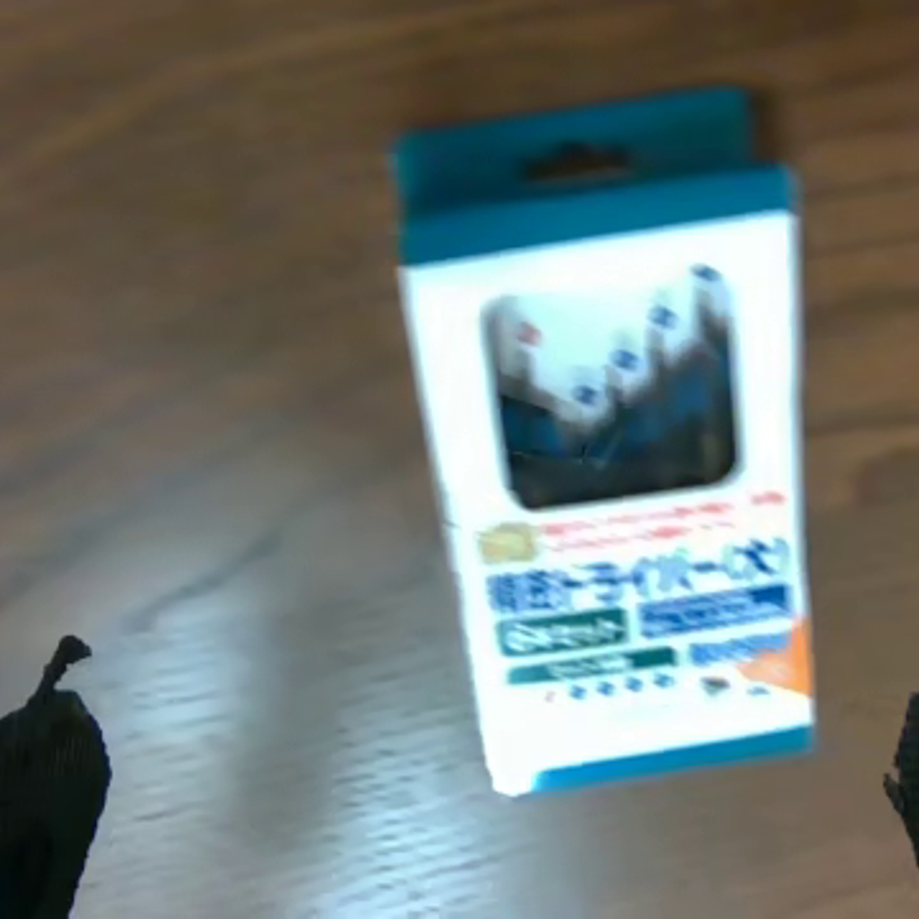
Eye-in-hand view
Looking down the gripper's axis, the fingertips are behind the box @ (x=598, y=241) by 3.5 in.
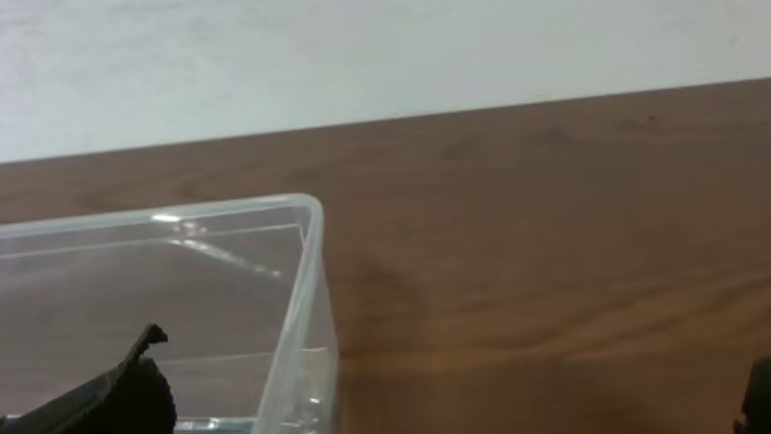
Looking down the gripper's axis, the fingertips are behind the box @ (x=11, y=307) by 7.7 in.
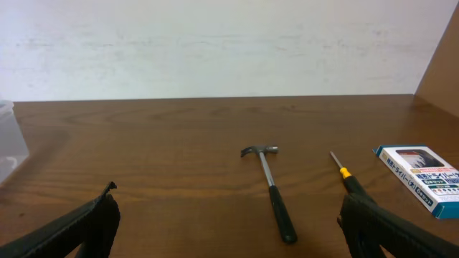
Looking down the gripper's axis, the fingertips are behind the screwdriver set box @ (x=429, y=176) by 7.7 in.
